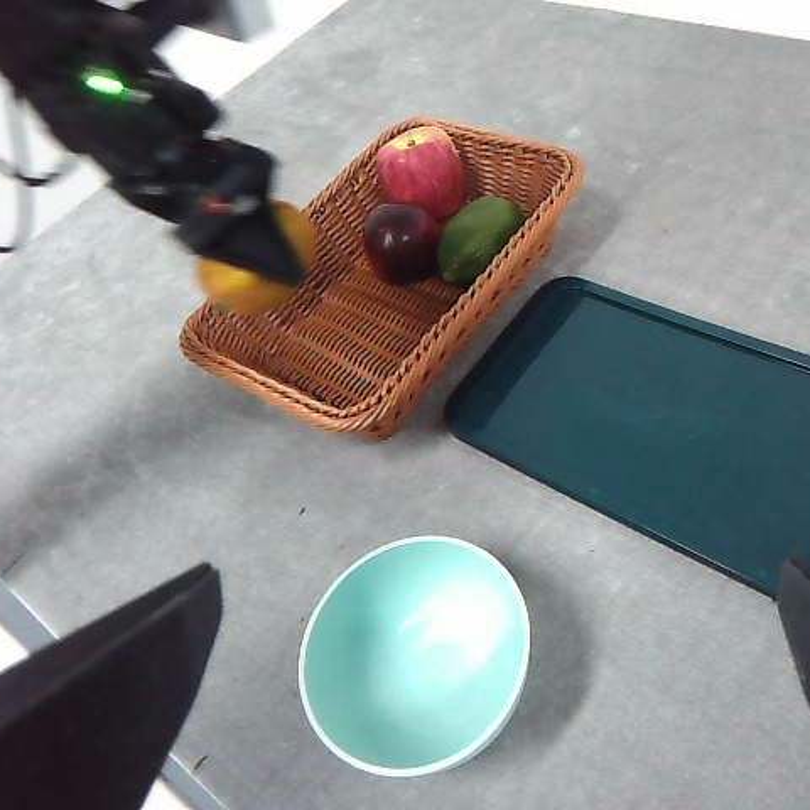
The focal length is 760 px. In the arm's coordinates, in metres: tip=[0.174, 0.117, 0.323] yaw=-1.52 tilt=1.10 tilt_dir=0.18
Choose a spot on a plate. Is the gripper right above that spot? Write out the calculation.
Plate: pixel (682, 422)
Spot straight below the gripper: below the image
Error right in the image ≈ 0.054 m
Error up in the image ≈ 0.253 m
Image right, in the arm's axes = (cos(yaw), sin(yaw)) = (cos(-1.52), sin(-1.52)) = (0.051, -0.999)
Image up, in the arm's axes = (-sin(yaw), cos(yaw)) = (0.999, 0.051)
Move = error right × image right + error up × image up = 0.054 × (0.051, -0.999) + 0.253 × (0.999, 0.051) = (0.256, -0.041) m
Target = tip + move = (0.174, 0.117) + (0.256, -0.041) = (0.430, 0.076) m
Length of the move = √(0.256² + (-0.041)²) = 0.259 m
Lined up (within 0.02 m)? 0.259 ≥ 0.02, so no
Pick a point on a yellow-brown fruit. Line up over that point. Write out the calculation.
Yellow-brown fruit: pixel (243, 291)
Spot straight below the gripper: below the image
Error right in the image ≈ -0.196 m
Error up in the image ≈ 0.294 m
Image right, in the arm's axes = (cos(yaw), sin(yaw)) = (cos(-1.52), sin(-1.52)) = (0.051, -0.999)
Image up, in the arm's axes = (-sin(yaw), cos(yaw)) = (0.999, 0.051)
Move = error right × image right + error up × image up = -0.196 × (0.051, -0.999) + 0.294 × (0.999, 0.051) = (0.284, 0.211) m
Target = tip + move = (0.174, 0.117) + (0.284, 0.211) = (0.458, 0.328) m
Length of the move = √(0.284² + 0.211²) = 0.354 m
Lined up already (within 0.02 m)? 0.354 ≥ 0.02, so no
